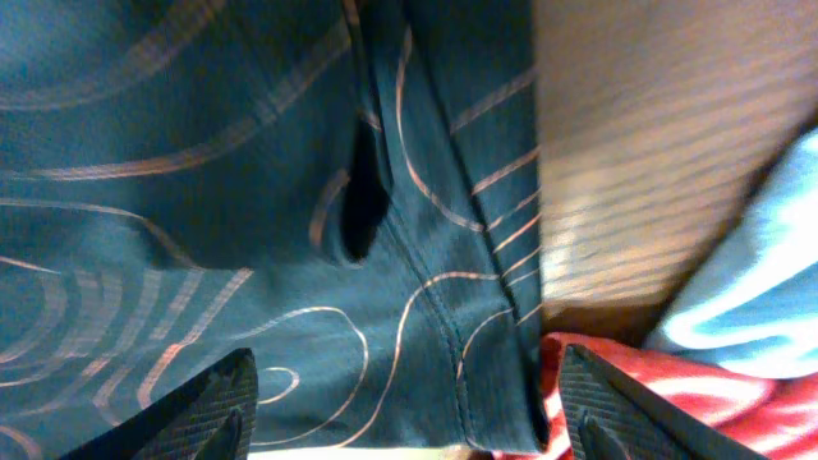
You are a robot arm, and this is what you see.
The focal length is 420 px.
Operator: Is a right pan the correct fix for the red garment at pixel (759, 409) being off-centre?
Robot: yes
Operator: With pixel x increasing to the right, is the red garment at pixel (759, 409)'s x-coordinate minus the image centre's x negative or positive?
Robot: positive
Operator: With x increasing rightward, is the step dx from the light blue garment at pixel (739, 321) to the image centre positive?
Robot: no
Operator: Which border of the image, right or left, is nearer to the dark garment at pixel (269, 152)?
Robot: left
